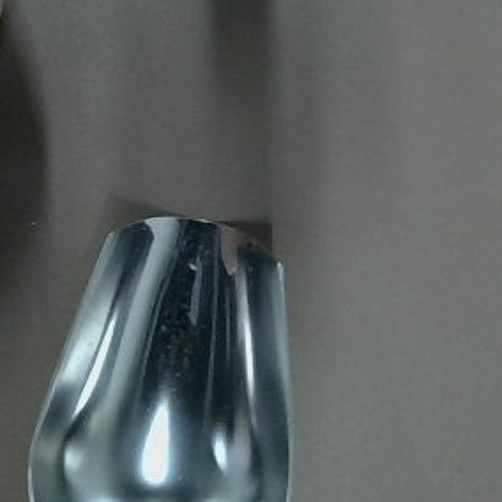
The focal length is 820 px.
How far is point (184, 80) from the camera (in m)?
0.336
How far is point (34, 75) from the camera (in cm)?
33.6
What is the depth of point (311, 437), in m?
0.345
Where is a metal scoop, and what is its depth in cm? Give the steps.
Position in the image: (161, 439)
Edges: (30, 465), (289, 465)
Size in pixels = 289 - 30 = 259 px
Real size: about 9.9 cm
Distance from the camera = focal length * real size / size in pixels = 820 * 9.9 / 259 = 31.3 cm
